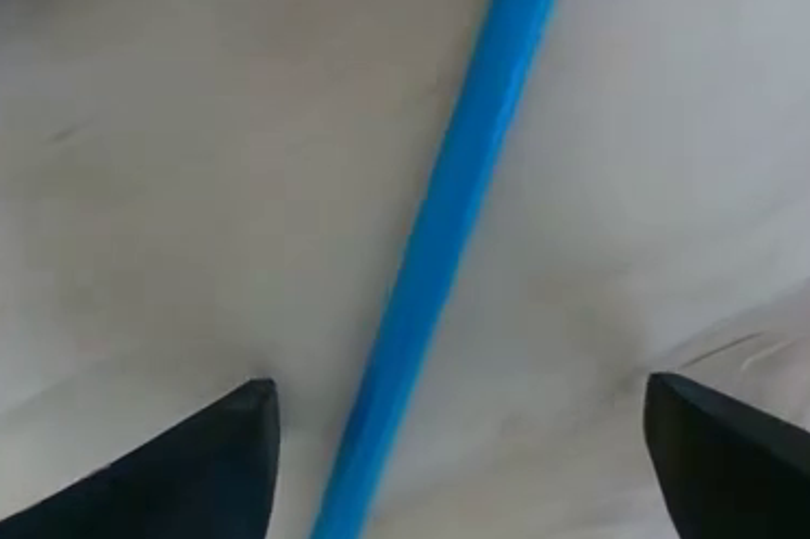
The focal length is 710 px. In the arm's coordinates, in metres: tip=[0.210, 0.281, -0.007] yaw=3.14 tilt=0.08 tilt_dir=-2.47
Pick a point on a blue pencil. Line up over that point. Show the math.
Blue pencil: at (441, 259)
Spot straight below the gripper: (461, 408)
Offset right in the picture ≈ -0.004 m
Offset up in the picture ≈ 0.025 m
Picture right, in the arm's axes = (cos(yaw), sin(yaw)) = (cos(3.14), sin(3.14)) = (-1.000, 0.002)
Picture up, in the arm's axes = (-sin(yaw), cos(yaw)) = (-0.002, -1.000)
Move = offset right · picture right + offset up · picture up = -0.004 · (-1.000, 0.002) + 0.025 · (-0.002, -1.000) = (0.004, -0.025) m
Goal = tip + move = (0.210, 0.281) + (0.004, -0.025) = (0.214, 0.256) m
Distance to move = √(0.004² + (-0.025)²) = 0.025 m
Lined up before the move (within 0.02 m)? 0.025 ≥ 0.02, so no
